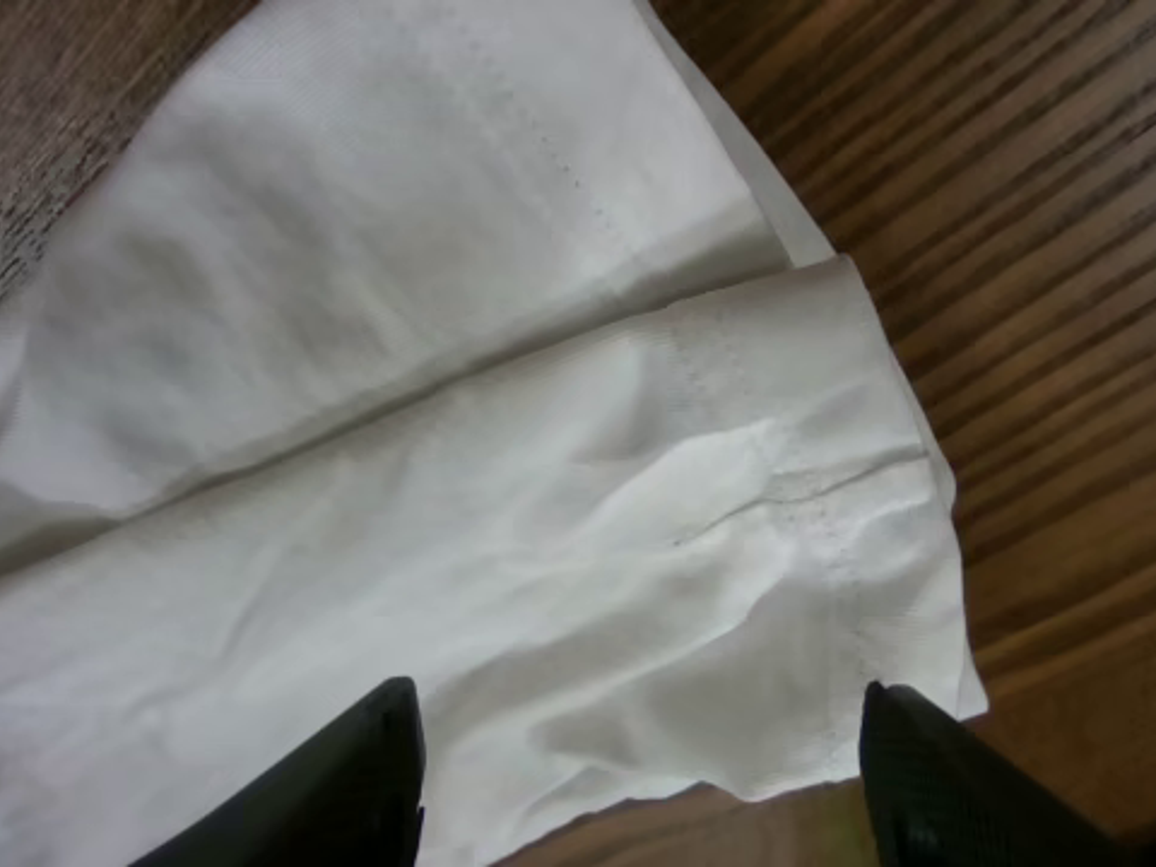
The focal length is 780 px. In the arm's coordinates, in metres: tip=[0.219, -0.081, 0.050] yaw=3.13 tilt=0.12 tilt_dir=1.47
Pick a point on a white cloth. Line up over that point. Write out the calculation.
White cloth: pixel (622, 538)
Spot straight below the gripper: (664, 471)
Error right in the picture ≈ -0.008 m
Error up in the picture ≈ -0.017 m
Picture right, in the arm's axes = (cos(yaw), sin(yaw)) = (cos(3.13), sin(3.13)) = (-1.000, 0.012)
Picture up, in the arm's axes = (-sin(yaw), cos(yaw)) = (-0.012, -1.000)
Move = error right × picture right + error up × picture up = -0.008 × (-1.000, 0.012) + (-0.017) × (-0.012, -1.000) = (0.008, 0.017) m
Target = tip + move = (0.219, -0.081) + (0.008, 0.017) = (0.227, -0.064) m
Length of the move = √(0.008² + 0.017²) = 0.019 m
Lined up before moving (within 0.02 m)? 0.019 < 0.02, so yes
